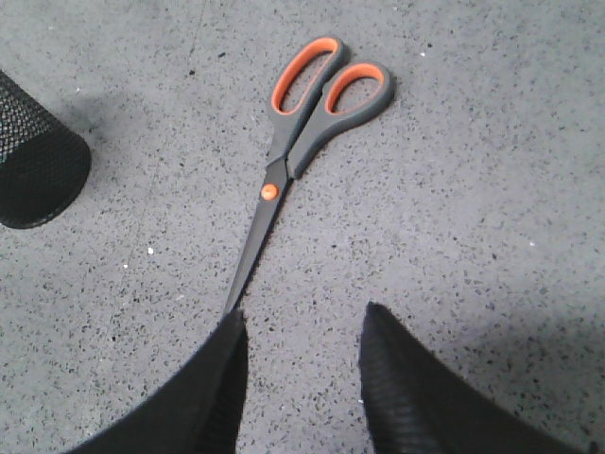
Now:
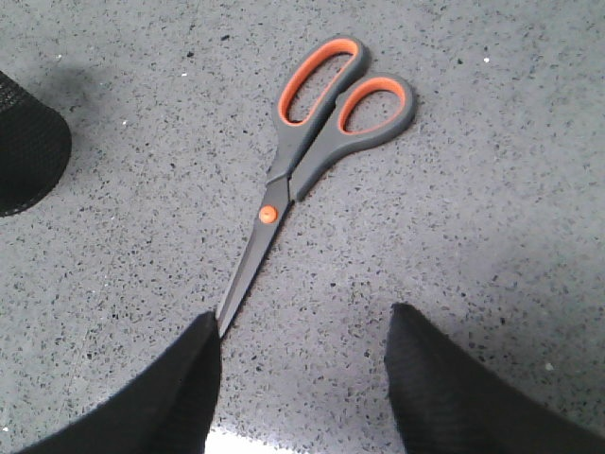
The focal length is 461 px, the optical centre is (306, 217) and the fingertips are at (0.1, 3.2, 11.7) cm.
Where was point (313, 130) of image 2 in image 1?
[304, 116]
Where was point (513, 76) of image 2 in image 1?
[478, 50]
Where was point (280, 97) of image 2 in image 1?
[272, 94]
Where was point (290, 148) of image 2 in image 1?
[285, 133]
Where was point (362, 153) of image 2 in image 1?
[350, 131]
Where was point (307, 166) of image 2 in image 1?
[302, 146]
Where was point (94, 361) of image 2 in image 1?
[118, 343]
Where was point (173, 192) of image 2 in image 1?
[183, 187]
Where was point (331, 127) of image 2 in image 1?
[319, 111]
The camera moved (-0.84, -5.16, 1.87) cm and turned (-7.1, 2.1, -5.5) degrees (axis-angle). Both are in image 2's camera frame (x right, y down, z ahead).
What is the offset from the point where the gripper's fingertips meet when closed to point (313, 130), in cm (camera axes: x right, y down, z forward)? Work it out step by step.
In image 1: (304, 116)
Lens distortion: small
With the camera's turn undone = (304, 116) rotated by (7.1, -2.1, 5.5) degrees = (300, 54)
Parallax in y = 54 − 130 = -76 px
Pixels from centre = 54 − 217 = -163 px
Depth = (focal length × move down − pixels from centre × move ahead) / parallax = (461 × (-5.16) − (-163) × 1.87) / (-76) = (-2378.76 − (-304.81)) / (-76) = -2073.95 / (-76) = 27.3 cm
Right of the camera = (x − centre x) × depth / focal length = (313 − 306) × 27.3 / 461 = 0.4 cm
Down from the camera = (y − centre y) × depth / focal length = (130 − 217) × 27.3 / 461 = -5.2 cm
Offset = (right, down, depth) − fingertips = (0.4, -5.2, 27.3) − (0.1, 3.2, 11.7) = (0.3, -8.4, 15.6) cm
Between the fingers? no
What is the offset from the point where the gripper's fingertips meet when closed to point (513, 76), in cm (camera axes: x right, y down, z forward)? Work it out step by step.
In image 1: (478, 50)
Lens distortion: small
With the camera's turn undone = (478, 50) rotated by (7.1, -2.1, 5.5) degrees = (486, 3)
Parallax in y = 3 − 76 = -73 px
Pixels from centre = 3 − 217 = -214 px
Depth = (focal length × move down − pixels from centre × move ahead) / parallax = (461 × (-5.16) − (-214) × 1.87) / (-73) = (-2378.76 − (-400.18)) / (-73) = -1978.58 / (-73) = 27.1 cm
Right of the camera = (x − centre x) × depth / focal length = (513 − 306) × 27.1 / 461 = 12.2 cm
Down from the camera = (y − centre y) × depth / focal length = (76 − 217) × 27.1 / 461 = -8.3 cm
Offset = (right, down, depth) − fingertips = (12.2, -8.3, 27.1) − (0.1, 3.2, 11.7) = (12.1, -11.5, 15.4) cm
Between the fingers? no
